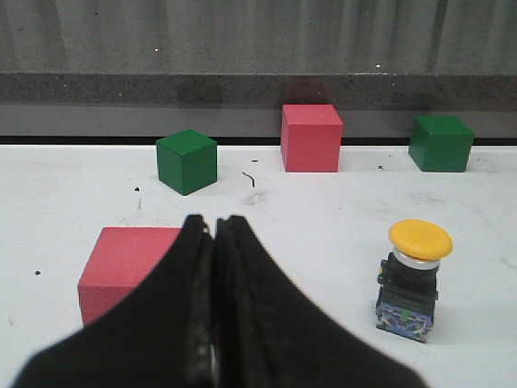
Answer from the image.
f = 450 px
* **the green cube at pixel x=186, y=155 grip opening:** 64 mm
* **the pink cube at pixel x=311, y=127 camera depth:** 494 mm
